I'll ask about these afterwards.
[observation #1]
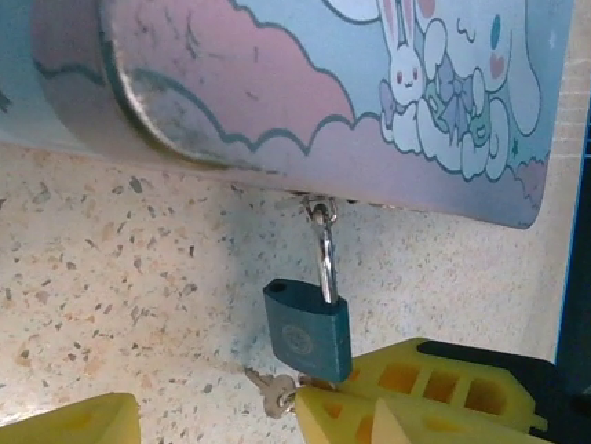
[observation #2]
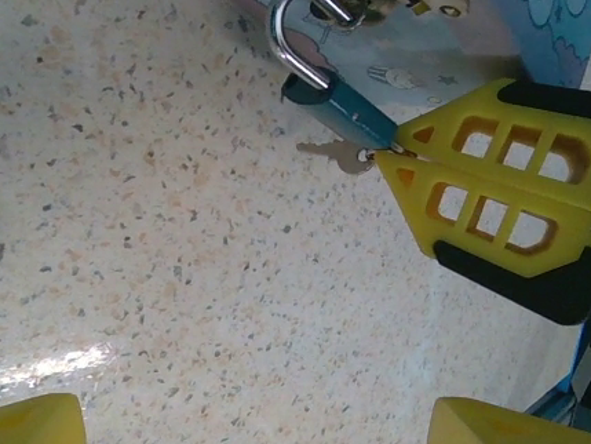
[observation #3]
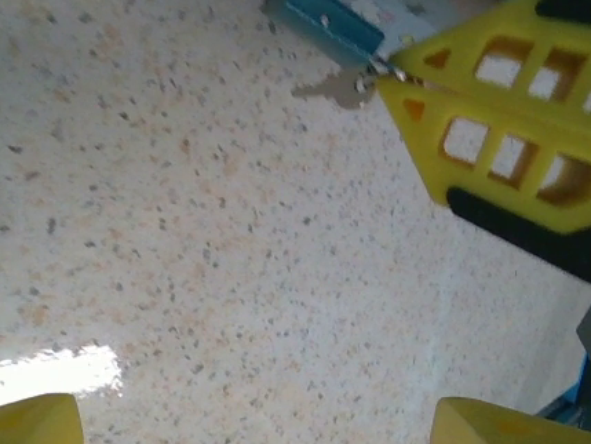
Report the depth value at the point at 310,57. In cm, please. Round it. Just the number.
20
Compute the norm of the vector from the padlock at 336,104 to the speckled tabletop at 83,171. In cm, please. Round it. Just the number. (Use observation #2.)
7
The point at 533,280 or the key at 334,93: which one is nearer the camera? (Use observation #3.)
key at 334,93
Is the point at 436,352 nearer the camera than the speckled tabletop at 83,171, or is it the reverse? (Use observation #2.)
speckled tabletop at 83,171
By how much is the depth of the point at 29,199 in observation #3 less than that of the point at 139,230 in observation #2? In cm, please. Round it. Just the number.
2
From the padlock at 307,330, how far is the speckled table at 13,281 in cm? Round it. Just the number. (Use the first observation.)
8
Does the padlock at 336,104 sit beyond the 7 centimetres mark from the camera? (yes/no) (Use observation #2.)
Yes.
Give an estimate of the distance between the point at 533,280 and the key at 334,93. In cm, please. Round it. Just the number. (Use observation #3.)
31
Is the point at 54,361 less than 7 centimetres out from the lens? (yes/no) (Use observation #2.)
No.
